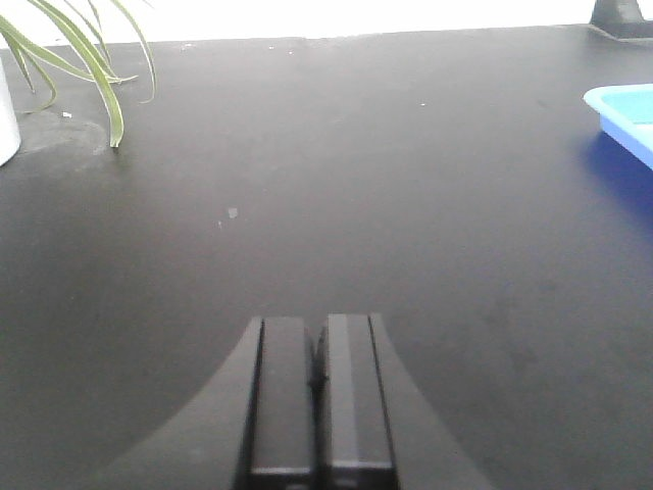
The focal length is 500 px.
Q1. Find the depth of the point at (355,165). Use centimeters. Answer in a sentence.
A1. In this image, the depth of the point at (355,165) is roughly 45.0 cm.

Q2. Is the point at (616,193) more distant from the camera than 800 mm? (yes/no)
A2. no

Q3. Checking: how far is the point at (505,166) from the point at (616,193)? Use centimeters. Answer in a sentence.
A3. The real-world distance between the point at (505,166) and the point at (616,193) is approximately 8.6 cm.

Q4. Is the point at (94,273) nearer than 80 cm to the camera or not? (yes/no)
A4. yes

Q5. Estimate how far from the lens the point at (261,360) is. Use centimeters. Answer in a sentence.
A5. The point at (261,360) lies at roughly 10.3 cm from the camera.

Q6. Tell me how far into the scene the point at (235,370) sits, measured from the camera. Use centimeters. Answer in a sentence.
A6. The z-distance from the camera to the point at (235,370) is 9.5 cm.

